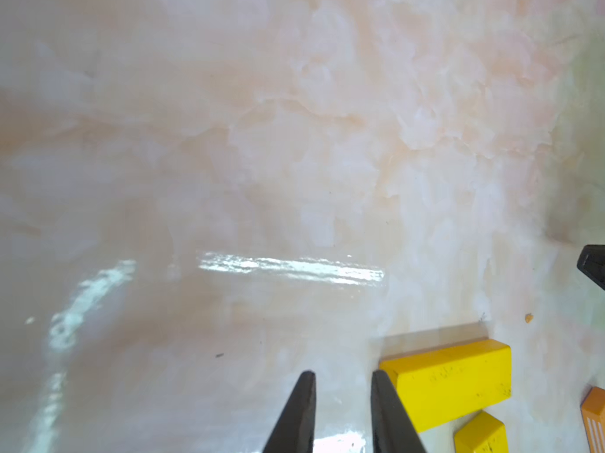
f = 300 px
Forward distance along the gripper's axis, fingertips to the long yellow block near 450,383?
I'd say 40 millimetres.

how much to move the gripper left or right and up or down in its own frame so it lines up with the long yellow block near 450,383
Shift 55 millimetres right and 55 millimetres down.

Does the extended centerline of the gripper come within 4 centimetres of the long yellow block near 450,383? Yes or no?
No

